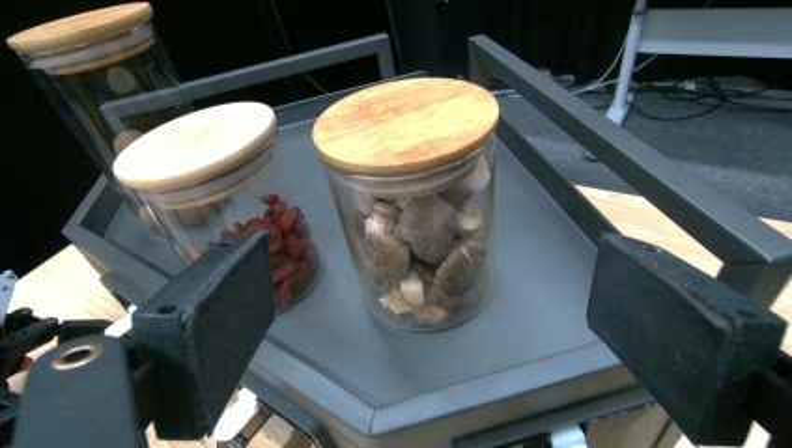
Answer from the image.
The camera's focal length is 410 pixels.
the jar @ [402, 137] measured width (inches)	2.3
sensor-to-bamboo lid @ [77, 30] distance (inches)	7.4
the jar @ [402, 137] end-to-end length (inches)	4.2
